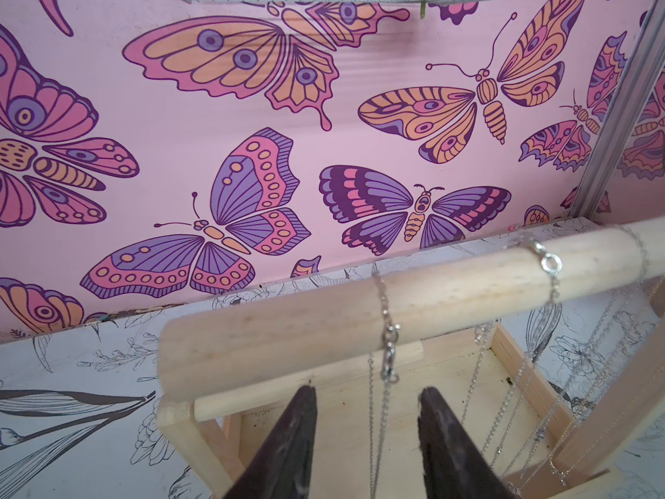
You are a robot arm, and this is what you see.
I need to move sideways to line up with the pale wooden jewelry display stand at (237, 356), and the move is 0.03 meters to the left.
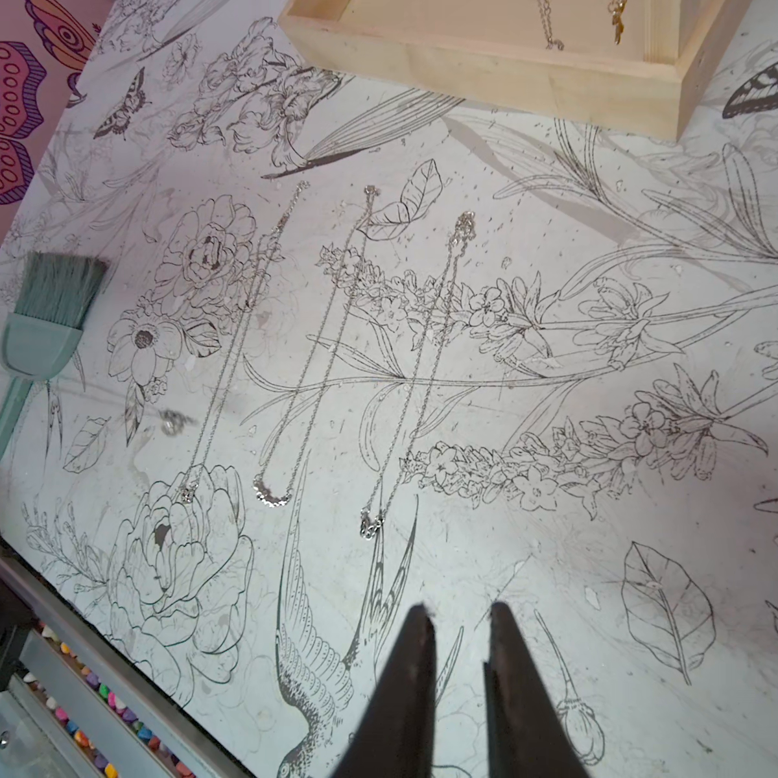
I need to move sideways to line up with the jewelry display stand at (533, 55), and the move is 0.04 meters to the right.
